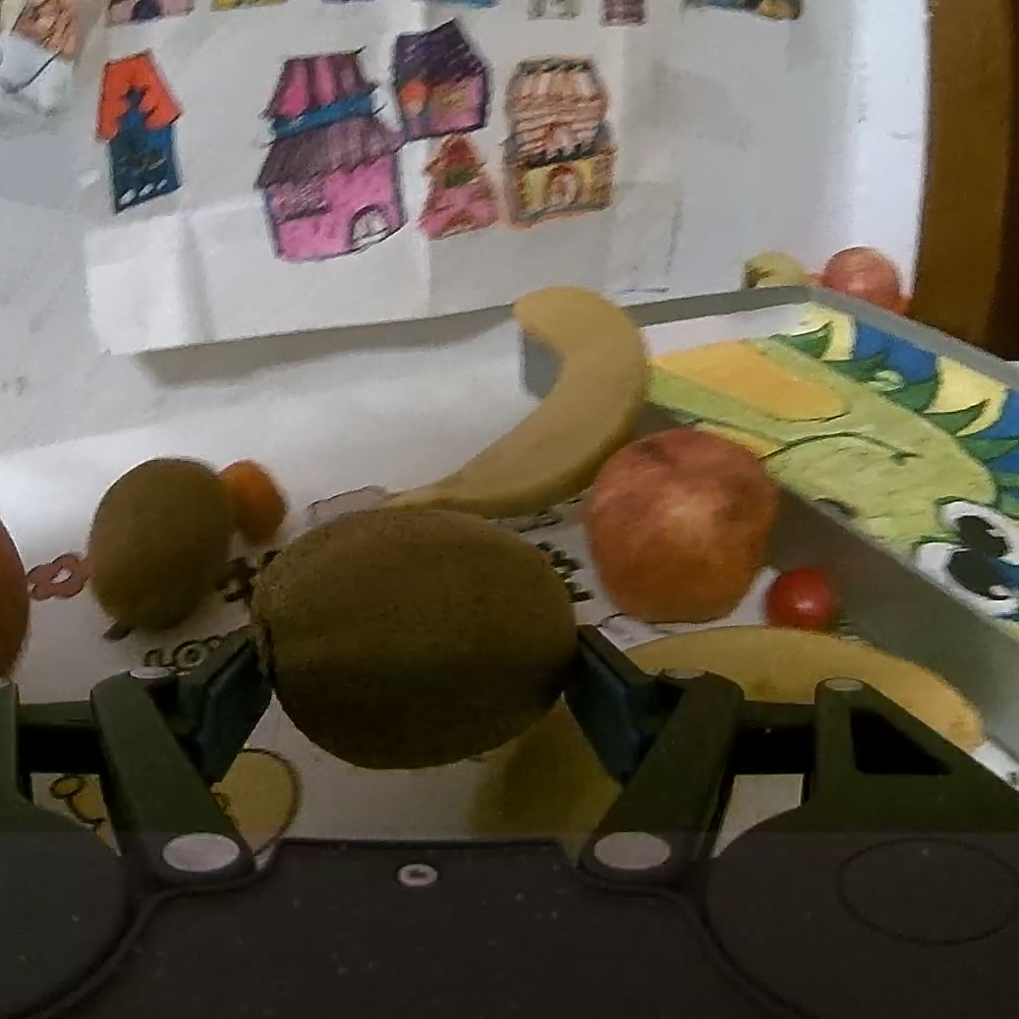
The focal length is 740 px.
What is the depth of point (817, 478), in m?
0.298
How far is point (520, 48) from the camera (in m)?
0.371
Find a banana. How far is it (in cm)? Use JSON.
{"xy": [548, 458], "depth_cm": 25.5}
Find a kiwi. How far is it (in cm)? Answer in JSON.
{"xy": [418, 636], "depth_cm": 11.4}
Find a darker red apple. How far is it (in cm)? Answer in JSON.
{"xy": [680, 516], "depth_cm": 20.2}
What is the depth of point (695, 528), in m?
0.200
